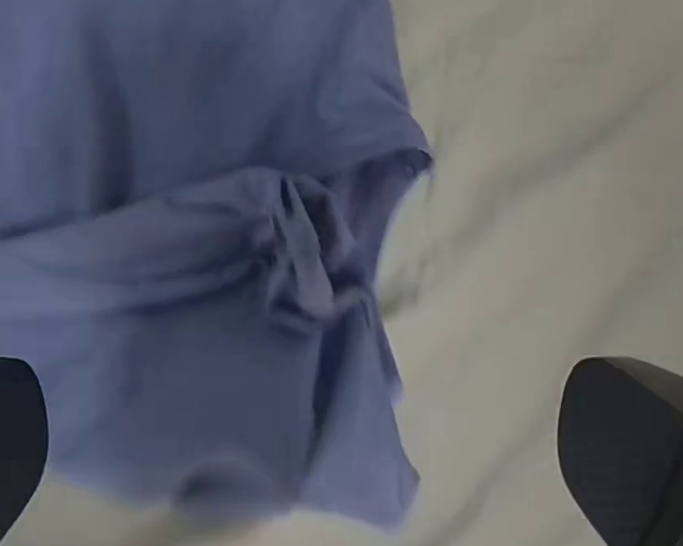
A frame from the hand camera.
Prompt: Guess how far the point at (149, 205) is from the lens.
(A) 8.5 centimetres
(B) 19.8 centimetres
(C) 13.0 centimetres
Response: (B) 19.8 centimetres

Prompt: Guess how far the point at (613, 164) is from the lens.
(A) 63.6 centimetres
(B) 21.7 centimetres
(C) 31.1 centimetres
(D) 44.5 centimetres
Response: (B) 21.7 centimetres

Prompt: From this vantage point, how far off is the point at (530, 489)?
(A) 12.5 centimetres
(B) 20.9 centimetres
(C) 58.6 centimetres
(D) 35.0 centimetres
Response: (B) 20.9 centimetres

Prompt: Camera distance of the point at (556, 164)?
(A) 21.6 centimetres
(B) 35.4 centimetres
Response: (A) 21.6 centimetres

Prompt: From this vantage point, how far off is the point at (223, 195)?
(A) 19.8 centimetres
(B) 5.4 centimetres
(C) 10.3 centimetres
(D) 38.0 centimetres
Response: (A) 19.8 centimetres

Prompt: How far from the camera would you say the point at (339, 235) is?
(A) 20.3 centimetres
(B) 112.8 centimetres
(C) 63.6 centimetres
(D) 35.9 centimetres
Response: (A) 20.3 centimetres

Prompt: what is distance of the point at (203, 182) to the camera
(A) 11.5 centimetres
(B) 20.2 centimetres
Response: (B) 20.2 centimetres

